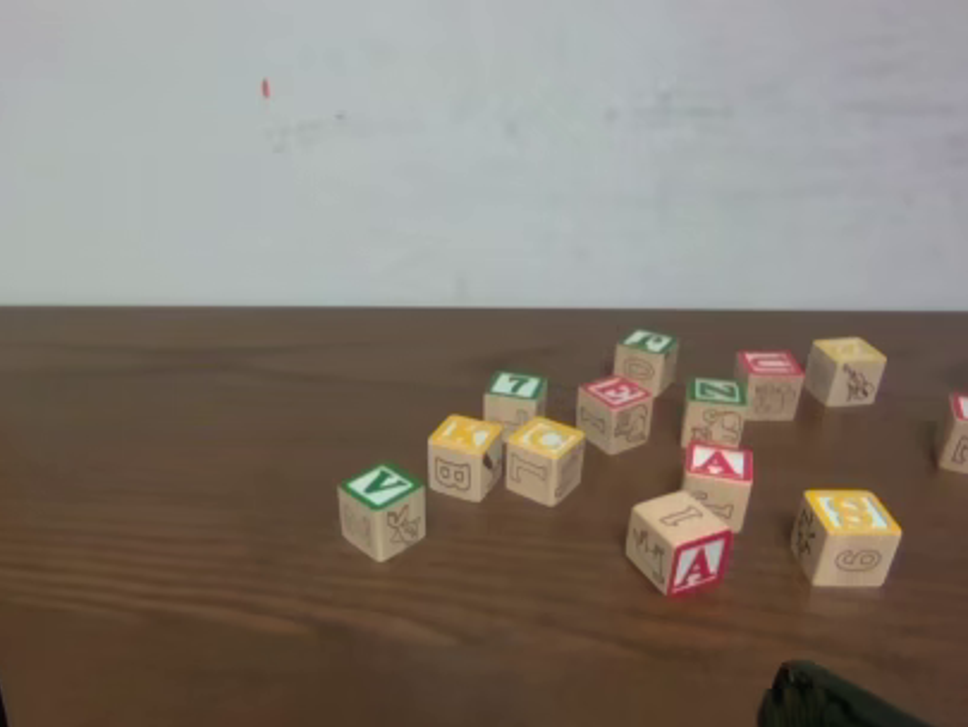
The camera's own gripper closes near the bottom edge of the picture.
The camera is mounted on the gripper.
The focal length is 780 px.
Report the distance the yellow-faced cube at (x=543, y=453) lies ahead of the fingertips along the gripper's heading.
26.7 cm

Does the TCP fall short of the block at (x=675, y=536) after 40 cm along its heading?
Nope

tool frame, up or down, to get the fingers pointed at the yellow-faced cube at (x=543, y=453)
Down

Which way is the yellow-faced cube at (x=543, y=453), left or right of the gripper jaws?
Right

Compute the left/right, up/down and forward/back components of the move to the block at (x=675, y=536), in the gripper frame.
Right by 12.4 cm; down by 10.8 cm; forward by 19.8 cm

